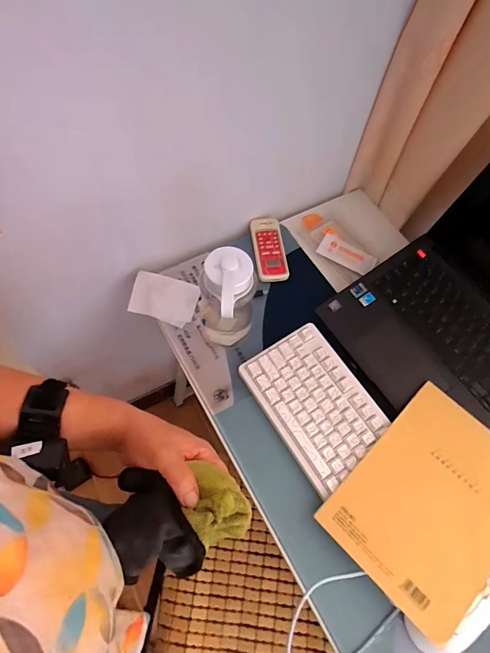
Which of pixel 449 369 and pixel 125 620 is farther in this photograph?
pixel 449 369

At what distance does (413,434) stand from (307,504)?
17.8 cm

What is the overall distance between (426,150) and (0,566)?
74.4cm

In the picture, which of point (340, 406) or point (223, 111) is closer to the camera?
point (223, 111)

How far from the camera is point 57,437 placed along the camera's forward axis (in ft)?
1.109

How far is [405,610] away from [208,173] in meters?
0.644

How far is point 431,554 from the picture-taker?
1.466ft

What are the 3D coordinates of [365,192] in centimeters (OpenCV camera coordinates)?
(26.4, -29.4, 78.9)

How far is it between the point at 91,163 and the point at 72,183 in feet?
0.167

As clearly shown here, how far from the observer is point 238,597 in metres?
0.728

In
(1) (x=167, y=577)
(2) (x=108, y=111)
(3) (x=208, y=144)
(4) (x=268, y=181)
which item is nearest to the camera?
(2) (x=108, y=111)

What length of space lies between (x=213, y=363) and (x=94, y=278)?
0.300 meters

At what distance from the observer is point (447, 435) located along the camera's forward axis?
49.9cm

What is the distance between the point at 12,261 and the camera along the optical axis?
1.956 feet

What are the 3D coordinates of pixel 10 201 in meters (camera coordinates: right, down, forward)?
(-0.321, -0.171, 0.491)

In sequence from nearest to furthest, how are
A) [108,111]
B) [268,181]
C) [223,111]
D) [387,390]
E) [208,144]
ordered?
[108,111]
[223,111]
[208,144]
[387,390]
[268,181]

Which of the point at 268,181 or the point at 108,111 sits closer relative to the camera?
the point at 108,111

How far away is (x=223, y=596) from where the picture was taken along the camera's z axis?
0.726 meters

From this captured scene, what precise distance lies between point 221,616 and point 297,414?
501mm

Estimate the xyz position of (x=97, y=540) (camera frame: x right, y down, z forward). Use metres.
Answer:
(-0.109, 0.158, 0.264)

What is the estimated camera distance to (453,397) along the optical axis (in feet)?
1.724

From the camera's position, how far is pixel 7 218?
1.705ft

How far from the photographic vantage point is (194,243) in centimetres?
70.8
